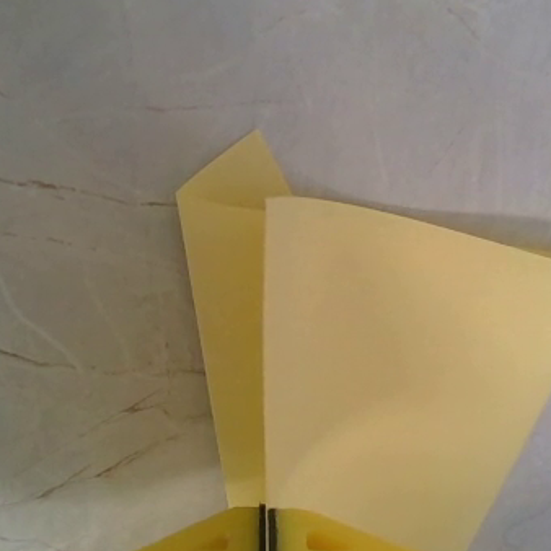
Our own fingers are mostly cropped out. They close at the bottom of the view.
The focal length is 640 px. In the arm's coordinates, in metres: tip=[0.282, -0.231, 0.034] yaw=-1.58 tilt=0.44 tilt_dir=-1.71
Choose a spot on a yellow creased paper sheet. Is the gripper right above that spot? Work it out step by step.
Yellow creased paper sheet: at (387, 351)
Where the gripper would land: (225, 469)
Error right in the picture ~ 0.029 m
Error up in the picture ~ 0.016 m
Picture right, in the arm's axes = (cos(yaw), sin(yaw)) = (cos(-1.58), sin(-1.58)) = (-0.009, -1.000)
Picture up, in the arm's axes = (-sin(yaw), cos(yaw)) = (1.000, -0.009)
Move = error right * picture right + error up * picture up = 0.029 * (-0.009, -1.000) + 0.016 * (1.000, -0.009) = (0.016, -0.029) m
Goal = tip + move = (0.282, -0.231) + (0.016, -0.029) = (0.298, -0.260) m
Distance to move = sqrt(0.016**2 + (-0.029)**2) = 0.033 m
Lined up (within 0.02 m)? 0.033 >= 0.02, so no
